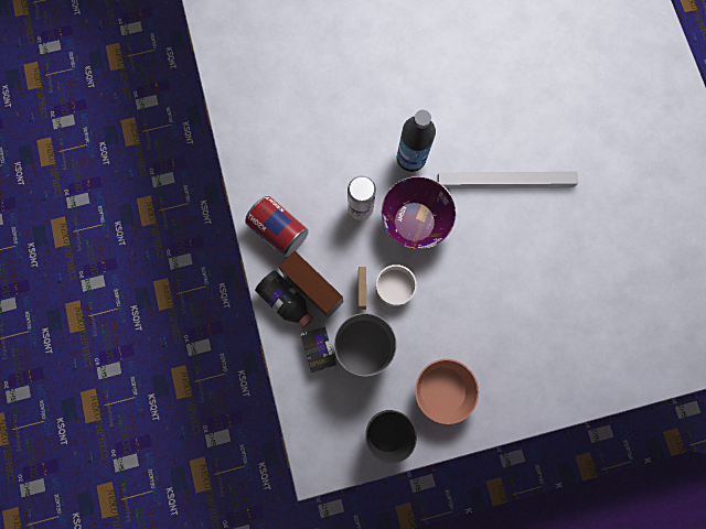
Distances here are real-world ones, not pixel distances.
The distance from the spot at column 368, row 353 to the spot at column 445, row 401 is 175 mm.
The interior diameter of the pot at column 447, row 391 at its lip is 114 mm.
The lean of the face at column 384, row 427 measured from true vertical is 90 degrees.
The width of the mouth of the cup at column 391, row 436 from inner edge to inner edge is 87 mm.
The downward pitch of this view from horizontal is 79 degrees.
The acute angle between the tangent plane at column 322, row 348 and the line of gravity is 90 degrees.
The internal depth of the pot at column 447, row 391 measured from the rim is 49 mm.
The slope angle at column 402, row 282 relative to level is 0 degrees.
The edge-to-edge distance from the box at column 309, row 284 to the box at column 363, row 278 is 29 mm.
